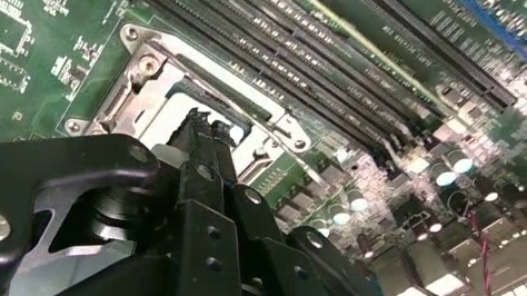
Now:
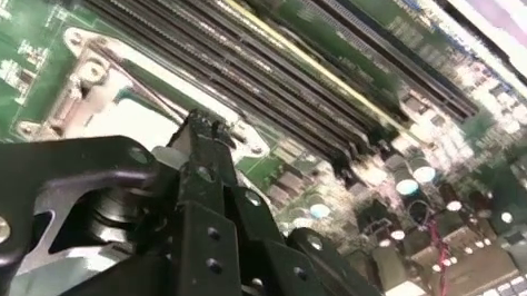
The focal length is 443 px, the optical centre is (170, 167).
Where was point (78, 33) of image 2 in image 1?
[134, 30]
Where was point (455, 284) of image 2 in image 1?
[495, 275]
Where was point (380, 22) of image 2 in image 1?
[424, 17]
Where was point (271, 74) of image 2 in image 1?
[318, 68]
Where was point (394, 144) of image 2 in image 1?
[436, 134]
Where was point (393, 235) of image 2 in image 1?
[431, 228]
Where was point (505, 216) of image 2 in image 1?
out of view
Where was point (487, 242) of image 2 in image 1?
[523, 232]
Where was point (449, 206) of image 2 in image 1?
[487, 197]
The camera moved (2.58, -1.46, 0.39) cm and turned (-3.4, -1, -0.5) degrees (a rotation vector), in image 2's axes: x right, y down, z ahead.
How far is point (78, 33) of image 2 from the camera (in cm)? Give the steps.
In image 1: (134, 30)
Lens distortion: small
Corrected for the turn = (134, 30) rotated by (3.4, 1, 0.5) degrees = (142, 1)
Disparity in x = 142 - 78 = 64 px
Pixels from centre = 142 - 170 = -28 px
Depth = (focal length * move right - pixels from centre * move ahead) / disparity = (443 * 2.58 - (-28) * 0.39) / 64 = (1142.94 - (-10.92)) / 64 = 1153.86 / 64 = 18.0 cm
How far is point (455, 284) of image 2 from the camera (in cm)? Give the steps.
In image 1: (495, 275)
Lens distortion: too large to triangulate
Estimated depth ~ 21.2 cm
